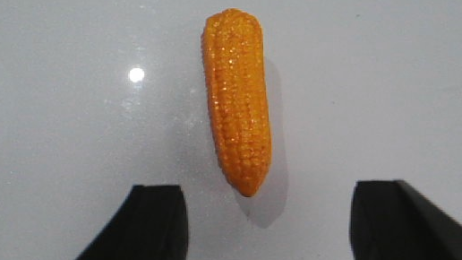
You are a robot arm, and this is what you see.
Q1. How far is the orange corn at [236, 99] from me, looking through this camera (inches)?
A1. Approx. 11.5 inches

Q2. What's the grasp width for the orange corn at [236, 99] (inches)?
A2. Approx. 1.6 inches

Q3. how long is the thing, the orange corn at [236, 99]
Give it in inches.
A3. Approx. 5.3 inches

